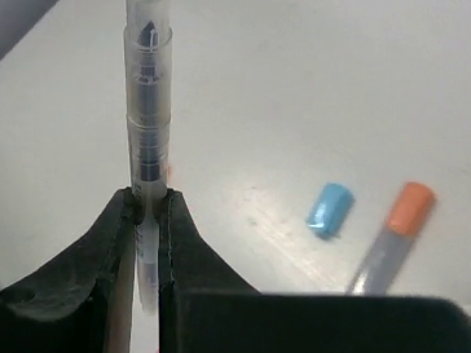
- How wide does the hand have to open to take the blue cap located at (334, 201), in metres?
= 0.025
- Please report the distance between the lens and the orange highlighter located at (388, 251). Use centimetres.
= 39.0
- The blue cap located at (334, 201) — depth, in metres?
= 0.421
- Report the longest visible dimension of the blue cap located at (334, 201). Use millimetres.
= 46
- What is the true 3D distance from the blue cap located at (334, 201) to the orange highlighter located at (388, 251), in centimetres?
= 5.7
